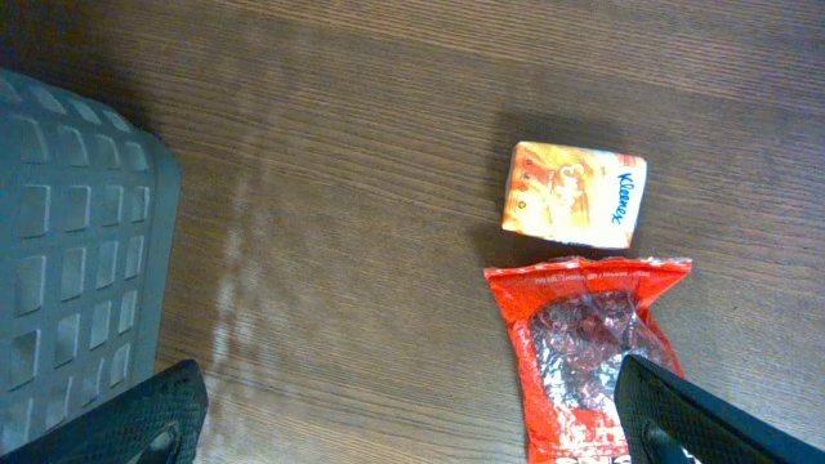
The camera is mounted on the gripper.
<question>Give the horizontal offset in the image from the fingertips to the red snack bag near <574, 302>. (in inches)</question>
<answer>right 3.7 in</answer>
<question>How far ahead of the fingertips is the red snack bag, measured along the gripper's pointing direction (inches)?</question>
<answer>5.1 in</answer>
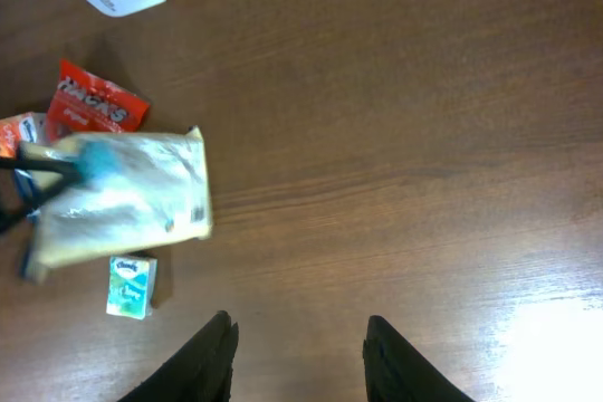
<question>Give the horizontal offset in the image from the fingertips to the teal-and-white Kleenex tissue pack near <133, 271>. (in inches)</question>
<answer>left 8.0 in</answer>
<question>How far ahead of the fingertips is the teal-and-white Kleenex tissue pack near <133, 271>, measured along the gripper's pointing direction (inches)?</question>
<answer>11.6 in</answer>
